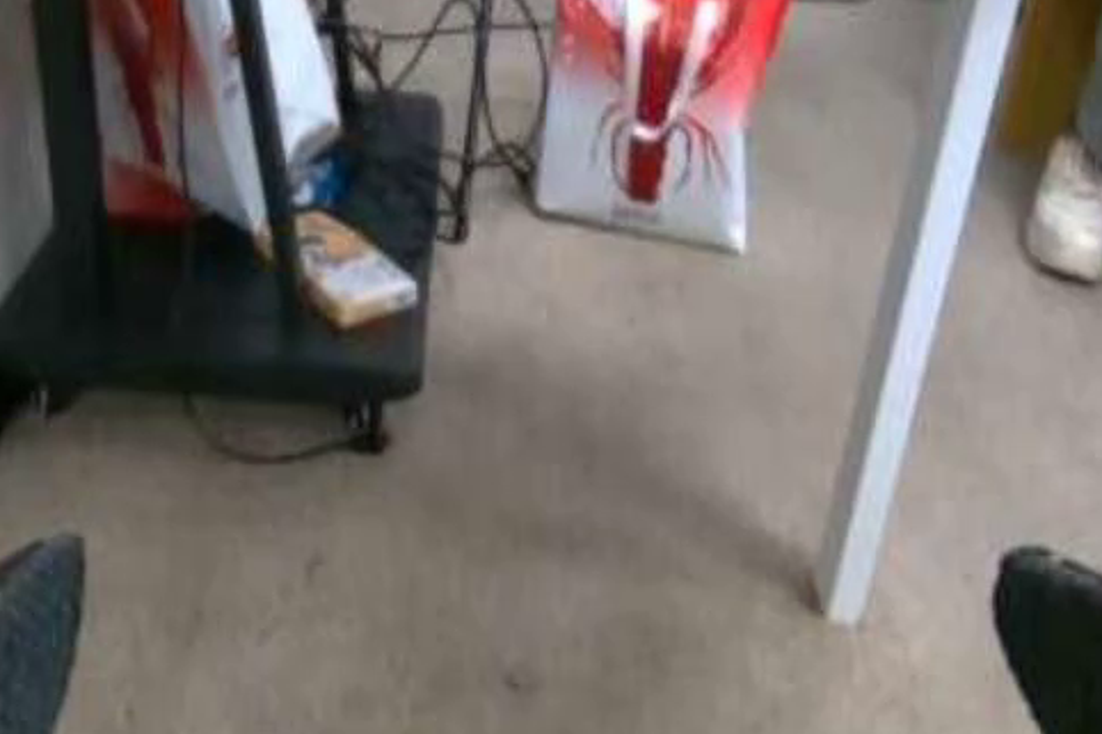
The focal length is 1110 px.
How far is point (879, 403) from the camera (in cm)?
88.2
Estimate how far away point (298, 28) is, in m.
1.139
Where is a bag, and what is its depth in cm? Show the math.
Pixel: (668, 1)
Edges: (556, 52), (758, 91)
Size in pixels = √((758 - 556)² + (91 - 52)²) = 206 px
True size ≈ 26.4 cm
Distance = focal length · true size / size in pixels = 1110 · 26.4 / 206 = 142.3 cm
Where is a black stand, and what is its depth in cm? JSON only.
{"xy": [174, 309], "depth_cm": 112.2}
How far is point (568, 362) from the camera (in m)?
1.277
